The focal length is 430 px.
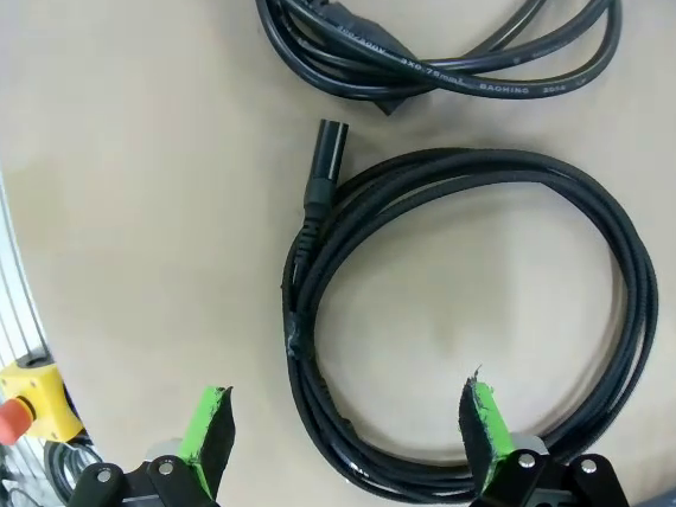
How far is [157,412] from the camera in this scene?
7.85 inches

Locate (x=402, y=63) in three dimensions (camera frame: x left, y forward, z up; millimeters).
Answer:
(-20, 128, 61)

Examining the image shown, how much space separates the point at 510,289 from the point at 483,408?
0.072 meters

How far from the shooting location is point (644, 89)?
0.482 feet

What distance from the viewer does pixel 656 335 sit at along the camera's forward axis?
0.168 metres

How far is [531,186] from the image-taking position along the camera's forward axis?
0.531 feet

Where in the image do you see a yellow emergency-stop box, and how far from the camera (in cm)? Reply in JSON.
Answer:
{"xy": [26, 398], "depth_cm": 31.8}

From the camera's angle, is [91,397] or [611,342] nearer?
[611,342]

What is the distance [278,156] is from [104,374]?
0.146 metres

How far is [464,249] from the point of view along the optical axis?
0.555ft

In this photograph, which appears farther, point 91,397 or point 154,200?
point 91,397

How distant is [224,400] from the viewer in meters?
0.127

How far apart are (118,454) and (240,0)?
246mm

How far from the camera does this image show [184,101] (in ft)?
0.545

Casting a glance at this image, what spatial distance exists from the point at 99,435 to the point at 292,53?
22.6 centimetres

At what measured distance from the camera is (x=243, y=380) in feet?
0.624

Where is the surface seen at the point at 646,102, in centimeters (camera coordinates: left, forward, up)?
(-13.7, 14.8, 7.0)

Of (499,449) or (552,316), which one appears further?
(552,316)
